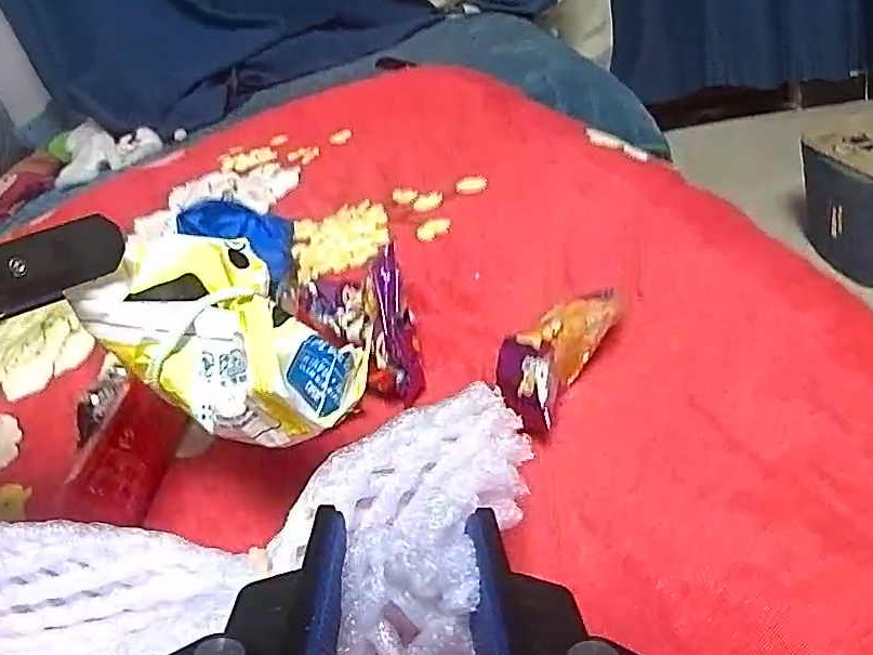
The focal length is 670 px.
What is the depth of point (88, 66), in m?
1.408
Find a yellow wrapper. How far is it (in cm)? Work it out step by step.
Position in the image: (184, 311)
Edges: (165, 399), (269, 287)
Size in the image = √((269 - 165)² + (399 - 287)²) = 153 px
Real size ≈ 4.3 cm
Distance = focal length · real size / size in the image = 670 · 4.3 / 153 = 18.8 cm
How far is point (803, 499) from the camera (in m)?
0.166
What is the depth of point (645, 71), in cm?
166.8
